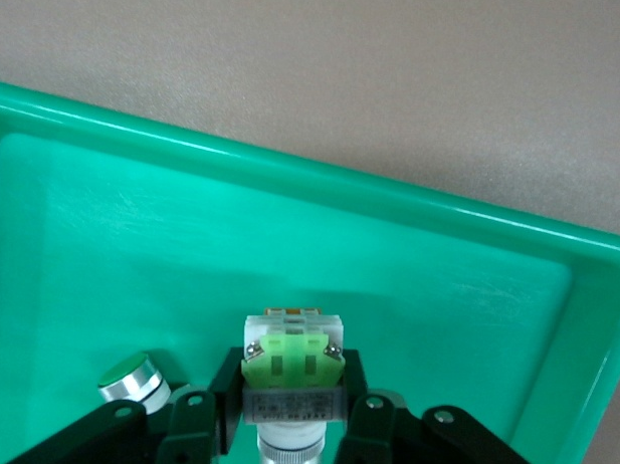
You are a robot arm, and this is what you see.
[INFO] distance the spot at <296, 167> to the green button at <290, 381>: 84 millimeters
[INFO] the green button at <290, 381> distance from viewpoint: 142 millimeters
[INFO] camera depth of the spot at <296, 167>: 161 millimeters
[INFO] the spot at <501, 72> depth estimate: 178 millimeters
[INFO] point-to-point distance the spot at <210, 337>–the spot at <596, 211>: 208 millimeters
